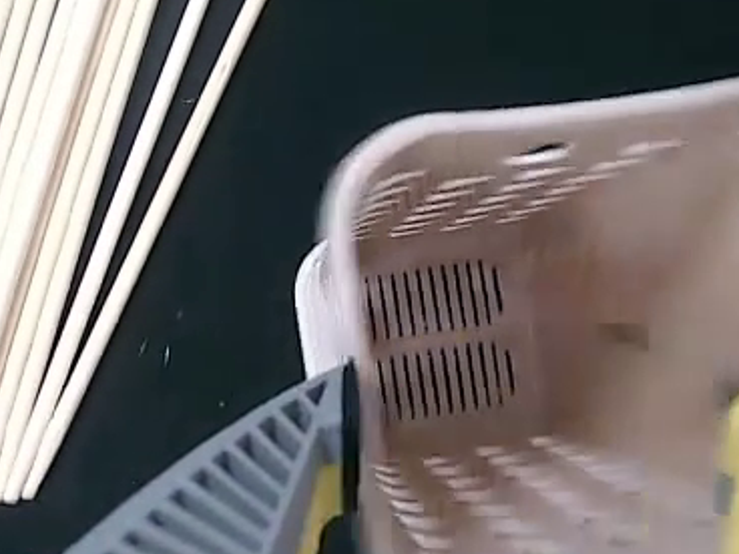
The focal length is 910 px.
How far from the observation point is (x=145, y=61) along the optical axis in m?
0.293

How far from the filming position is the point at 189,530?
9.6 centimetres

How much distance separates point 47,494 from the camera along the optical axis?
0.284 meters

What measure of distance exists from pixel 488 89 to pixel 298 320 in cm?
9.8

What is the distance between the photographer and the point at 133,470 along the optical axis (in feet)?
0.938

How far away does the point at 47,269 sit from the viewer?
283 mm

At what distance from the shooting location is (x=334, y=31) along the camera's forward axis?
29.7 centimetres

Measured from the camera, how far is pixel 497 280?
0.868 ft

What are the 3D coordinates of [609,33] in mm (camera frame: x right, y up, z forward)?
(81, 82, 304)

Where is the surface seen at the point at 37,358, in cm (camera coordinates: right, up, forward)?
(-10.1, -2.4, 28.2)

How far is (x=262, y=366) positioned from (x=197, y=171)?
2.56 inches

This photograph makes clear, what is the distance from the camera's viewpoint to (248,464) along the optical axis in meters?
0.106

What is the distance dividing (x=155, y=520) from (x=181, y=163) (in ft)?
0.670

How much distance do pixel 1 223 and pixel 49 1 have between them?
7.2 cm

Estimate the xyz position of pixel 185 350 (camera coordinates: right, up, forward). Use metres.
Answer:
(-0.057, -0.023, 0.288)

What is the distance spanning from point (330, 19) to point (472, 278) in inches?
3.94

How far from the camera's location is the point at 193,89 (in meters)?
0.293

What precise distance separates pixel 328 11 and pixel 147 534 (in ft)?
0.760
